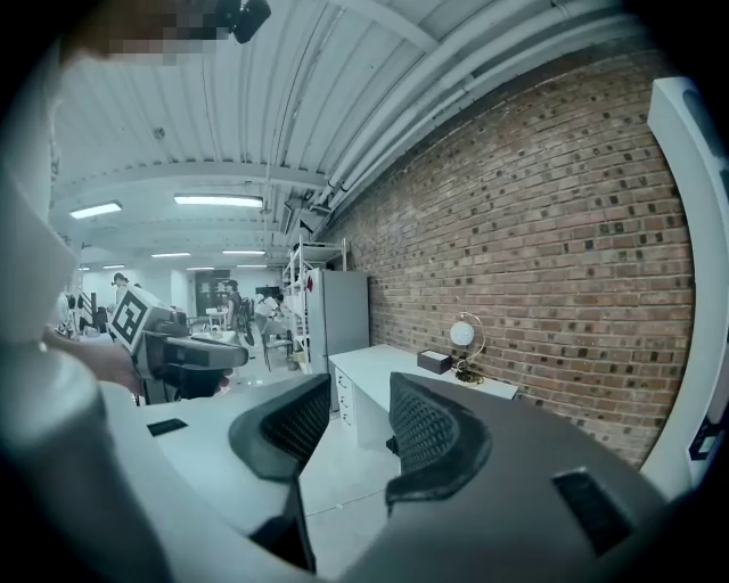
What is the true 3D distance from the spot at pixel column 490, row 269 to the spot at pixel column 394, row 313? 3.0 feet
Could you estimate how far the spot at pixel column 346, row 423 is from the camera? 4.1 feet
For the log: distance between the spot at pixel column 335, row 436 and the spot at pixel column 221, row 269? 15.0 feet
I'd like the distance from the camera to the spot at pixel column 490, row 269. 2.8 feet
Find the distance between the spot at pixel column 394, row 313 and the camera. 5.2 feet
